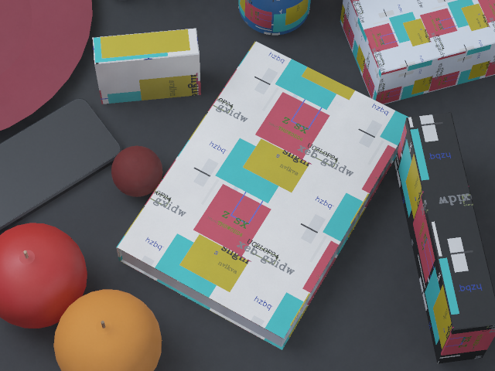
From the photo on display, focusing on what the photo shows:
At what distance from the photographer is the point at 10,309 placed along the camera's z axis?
3.202 ft

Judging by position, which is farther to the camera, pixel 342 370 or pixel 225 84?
pixel 225 84

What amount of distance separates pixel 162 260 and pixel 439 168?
0.232m

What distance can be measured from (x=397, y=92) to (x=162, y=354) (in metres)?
0.307

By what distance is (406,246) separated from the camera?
1064 mm

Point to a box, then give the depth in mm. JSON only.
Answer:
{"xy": [445, 239], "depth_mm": 977}

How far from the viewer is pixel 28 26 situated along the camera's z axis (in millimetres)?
1147

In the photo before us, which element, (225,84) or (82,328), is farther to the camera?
(225,84)

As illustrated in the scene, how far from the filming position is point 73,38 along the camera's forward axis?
113.1cm

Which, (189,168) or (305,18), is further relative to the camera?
(305,18)

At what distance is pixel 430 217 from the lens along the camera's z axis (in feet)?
3.232

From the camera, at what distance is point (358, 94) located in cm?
109.2

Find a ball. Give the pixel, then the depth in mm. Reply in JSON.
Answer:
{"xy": [137, 171], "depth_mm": 1045}

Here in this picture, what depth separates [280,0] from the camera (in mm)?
1095

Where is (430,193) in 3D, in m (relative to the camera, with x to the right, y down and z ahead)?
(0.142, 0.006, 0.994)

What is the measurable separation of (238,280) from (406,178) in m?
0.164

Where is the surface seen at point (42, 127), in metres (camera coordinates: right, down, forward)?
(-0.177, -0.050, 1.098)

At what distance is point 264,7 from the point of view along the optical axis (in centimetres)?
110.8

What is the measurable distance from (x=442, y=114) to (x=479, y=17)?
119mm
